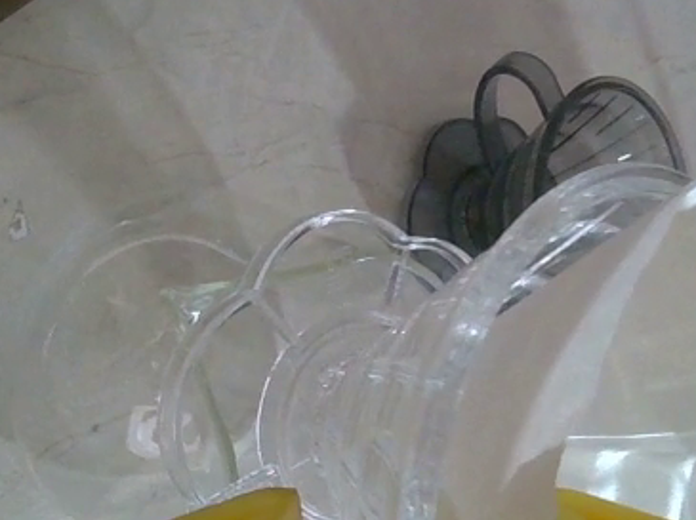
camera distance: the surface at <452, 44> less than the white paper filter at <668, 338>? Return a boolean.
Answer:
False
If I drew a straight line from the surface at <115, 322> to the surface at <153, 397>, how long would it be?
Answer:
2.9 cm or so.
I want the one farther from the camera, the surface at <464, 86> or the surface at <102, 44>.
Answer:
The farther one is the surface at <464, 86>.
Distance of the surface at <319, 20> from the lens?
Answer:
30.0 cm from the camera.
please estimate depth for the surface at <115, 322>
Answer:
Roughly 25.4 cm.
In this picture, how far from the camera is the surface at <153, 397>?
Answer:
The camera is 26.3 cm from the surface at <153, 397>.
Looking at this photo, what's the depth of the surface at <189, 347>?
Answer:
Close to 27.0 cm.
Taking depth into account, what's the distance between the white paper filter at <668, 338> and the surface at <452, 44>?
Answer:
approx 23.2 cm
